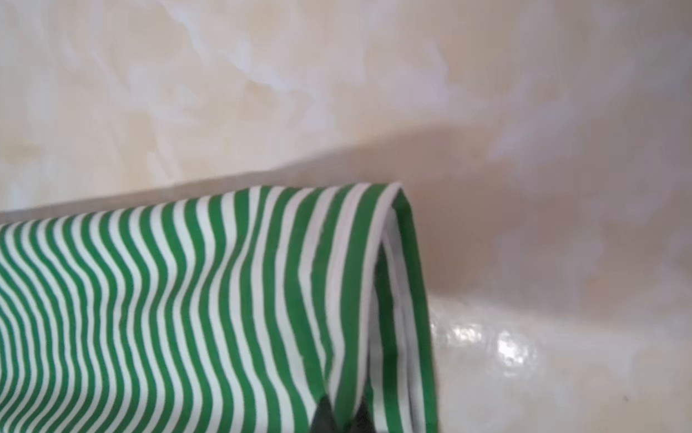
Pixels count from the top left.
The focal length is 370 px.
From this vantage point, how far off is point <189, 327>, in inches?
5.5 in
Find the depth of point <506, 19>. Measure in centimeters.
9.3 cm
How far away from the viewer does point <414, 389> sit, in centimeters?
12.6 cm
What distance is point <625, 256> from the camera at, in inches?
4.0 in
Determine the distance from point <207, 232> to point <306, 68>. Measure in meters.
0.062 m
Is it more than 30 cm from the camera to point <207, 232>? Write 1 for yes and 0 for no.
0
